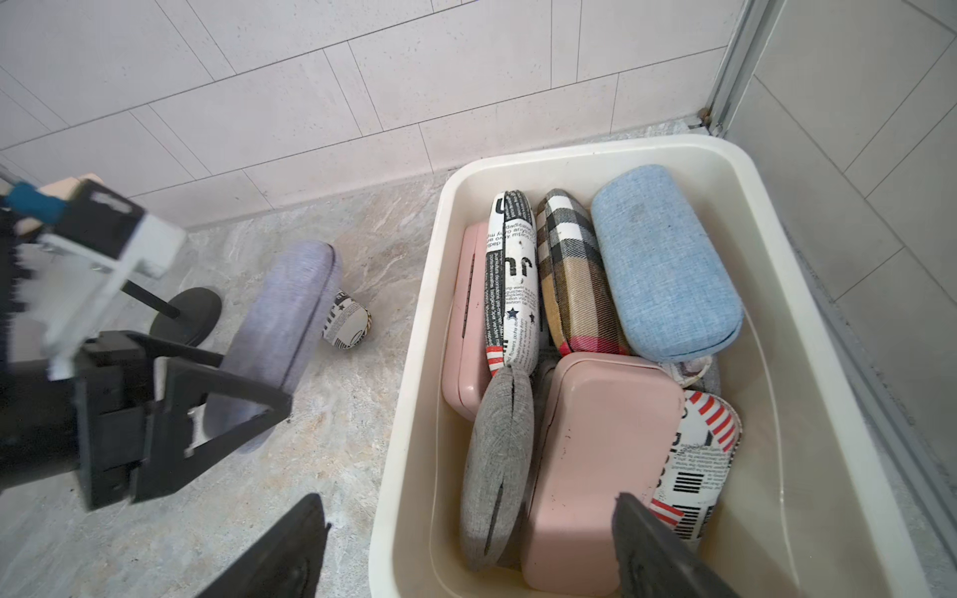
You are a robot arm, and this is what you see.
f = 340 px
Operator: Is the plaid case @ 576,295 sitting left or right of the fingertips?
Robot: The lateral correction needed for the plaid case @ 576,295 is to the right.
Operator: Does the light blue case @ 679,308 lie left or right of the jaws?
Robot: Compared with the jaws, the light blue case @ 679,308 is off to the right.
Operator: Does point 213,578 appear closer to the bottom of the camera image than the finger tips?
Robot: Yes.
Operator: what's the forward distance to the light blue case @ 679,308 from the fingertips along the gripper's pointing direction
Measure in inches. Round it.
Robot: Counting only the direction the gripper points, the light blue case @ 679,308 is ahead of the jaw tips by 4 inches.
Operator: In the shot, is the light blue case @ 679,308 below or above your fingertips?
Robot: In the shot, the light blue case @ 679,308 is above the fingertips.
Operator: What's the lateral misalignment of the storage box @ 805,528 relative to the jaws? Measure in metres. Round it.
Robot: In the left-right direction, the storage box @ 805,528 is displaced from the claw by 0.18 metres right.
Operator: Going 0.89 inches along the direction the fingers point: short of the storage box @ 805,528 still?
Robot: yes
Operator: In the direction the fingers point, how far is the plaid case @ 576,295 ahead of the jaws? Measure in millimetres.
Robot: Along the gripper's pointing direction, the plaid case @ 576,295 lies ahead of the fingertips by 148 millimetres.
